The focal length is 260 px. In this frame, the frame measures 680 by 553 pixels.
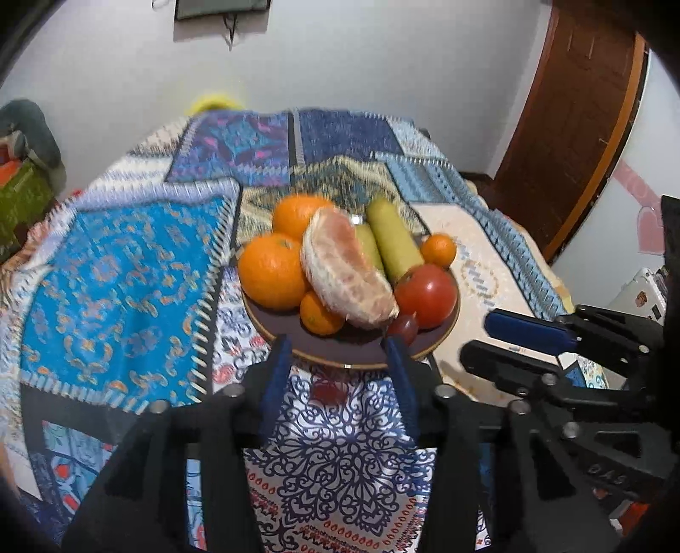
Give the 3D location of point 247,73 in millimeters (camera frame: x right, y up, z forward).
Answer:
(-417, 886, 854)

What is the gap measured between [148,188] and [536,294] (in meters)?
0.55

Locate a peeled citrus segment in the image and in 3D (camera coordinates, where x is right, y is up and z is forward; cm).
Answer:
(348,272), at (0.5, 0.1, 16.2)

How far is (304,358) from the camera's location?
6.30 inches

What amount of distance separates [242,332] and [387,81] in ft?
4.71

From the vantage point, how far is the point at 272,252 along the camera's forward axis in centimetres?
18.5

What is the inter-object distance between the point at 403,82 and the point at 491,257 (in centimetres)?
132.1

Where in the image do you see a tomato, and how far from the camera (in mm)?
(426, 292), 179 mm

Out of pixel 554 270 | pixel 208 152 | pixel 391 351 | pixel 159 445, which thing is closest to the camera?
pixel 159 445

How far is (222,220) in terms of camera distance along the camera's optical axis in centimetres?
27.7

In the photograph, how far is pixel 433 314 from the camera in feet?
0.59

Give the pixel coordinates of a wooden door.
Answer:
(565,128)

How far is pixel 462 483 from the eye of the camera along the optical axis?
4.1cm

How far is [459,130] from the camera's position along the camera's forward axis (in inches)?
58.71

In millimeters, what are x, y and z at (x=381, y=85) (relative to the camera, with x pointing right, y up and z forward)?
(214, 992, 1107)

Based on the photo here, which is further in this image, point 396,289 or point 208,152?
point 208,152

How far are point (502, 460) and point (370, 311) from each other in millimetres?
115

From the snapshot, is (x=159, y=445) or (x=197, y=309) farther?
(x=197, y=309)

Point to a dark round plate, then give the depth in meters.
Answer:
(361,354), 0.173 meters

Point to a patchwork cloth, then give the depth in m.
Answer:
[127,289], 0.175 m

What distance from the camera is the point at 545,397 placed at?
0.07 m

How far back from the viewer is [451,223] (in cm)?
33.6
